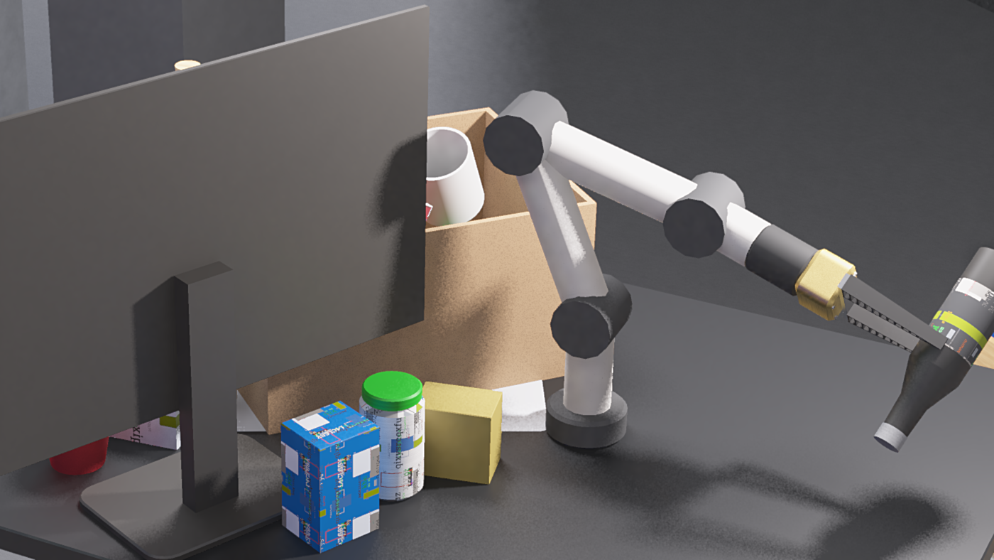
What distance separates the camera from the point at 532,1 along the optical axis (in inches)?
232.51

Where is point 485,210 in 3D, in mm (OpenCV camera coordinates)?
(-14, -89, 2995)

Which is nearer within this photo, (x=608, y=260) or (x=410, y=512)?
(x=410, y=512)

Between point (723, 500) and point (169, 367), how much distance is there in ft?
2.02

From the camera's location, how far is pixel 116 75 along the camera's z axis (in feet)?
13.09

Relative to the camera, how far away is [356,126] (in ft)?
8.13

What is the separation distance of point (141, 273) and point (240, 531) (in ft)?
0.99

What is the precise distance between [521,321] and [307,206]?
0.37m

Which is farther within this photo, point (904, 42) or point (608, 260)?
point (904, 42)

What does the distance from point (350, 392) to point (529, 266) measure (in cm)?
25.0

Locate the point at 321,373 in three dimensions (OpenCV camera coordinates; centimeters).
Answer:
(-19.6, 10.5, 265.2)

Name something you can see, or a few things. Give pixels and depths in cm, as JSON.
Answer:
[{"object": "bottle", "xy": [955, 357], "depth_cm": 244.4}]

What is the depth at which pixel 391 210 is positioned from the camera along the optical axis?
100.59 inches

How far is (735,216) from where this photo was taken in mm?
2545

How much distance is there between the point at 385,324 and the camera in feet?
8.57

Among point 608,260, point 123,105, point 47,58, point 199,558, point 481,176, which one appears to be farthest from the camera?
point 47,58

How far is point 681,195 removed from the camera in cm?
255.0

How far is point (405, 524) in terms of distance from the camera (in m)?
2.50
